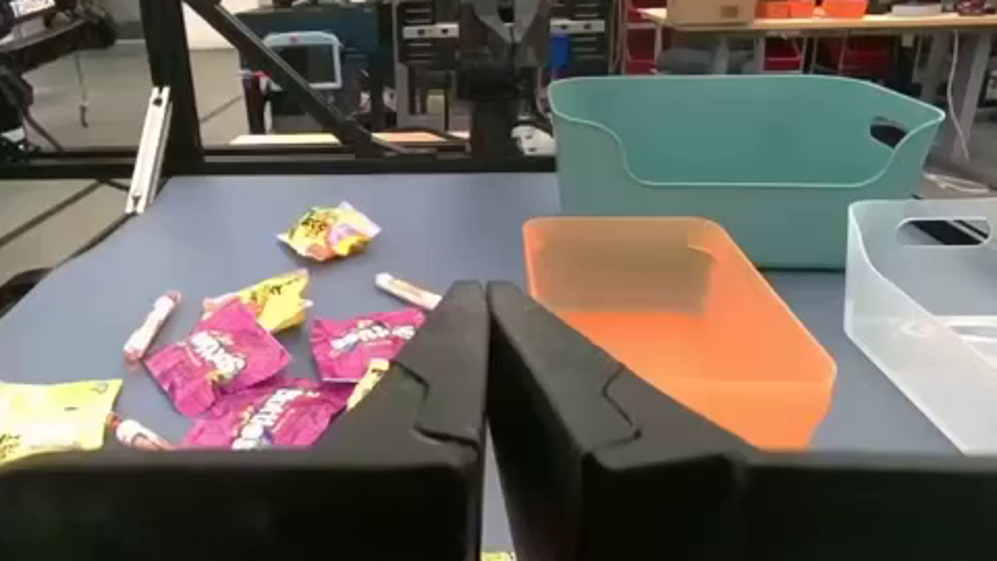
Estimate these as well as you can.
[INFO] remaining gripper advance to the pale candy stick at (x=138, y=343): 27 cm.
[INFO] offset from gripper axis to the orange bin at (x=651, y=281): Right by 14 cm, down by 16 cm.
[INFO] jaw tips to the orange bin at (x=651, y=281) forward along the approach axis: 31 cm.
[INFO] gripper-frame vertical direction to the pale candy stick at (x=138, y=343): Down.
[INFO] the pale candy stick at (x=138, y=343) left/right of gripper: Left.
